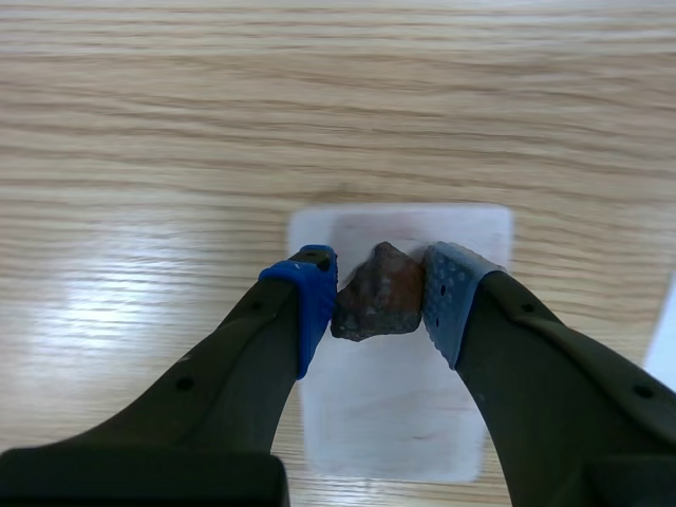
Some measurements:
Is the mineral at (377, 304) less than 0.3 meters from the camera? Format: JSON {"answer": true}
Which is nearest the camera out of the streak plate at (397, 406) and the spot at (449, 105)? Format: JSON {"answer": "spot at (449, 105)"}
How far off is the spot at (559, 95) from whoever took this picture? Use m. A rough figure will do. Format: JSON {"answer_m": 0.11}
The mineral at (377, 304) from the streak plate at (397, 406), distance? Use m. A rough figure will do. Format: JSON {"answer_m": 0.03}
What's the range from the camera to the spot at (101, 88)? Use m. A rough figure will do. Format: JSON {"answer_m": 0.12}
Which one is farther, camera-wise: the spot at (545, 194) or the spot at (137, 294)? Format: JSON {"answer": "spot at (137, 294)"}
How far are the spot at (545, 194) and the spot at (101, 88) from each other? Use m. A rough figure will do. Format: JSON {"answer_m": 0.13}
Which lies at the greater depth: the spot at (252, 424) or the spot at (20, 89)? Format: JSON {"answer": "spot at (20, 89)"}
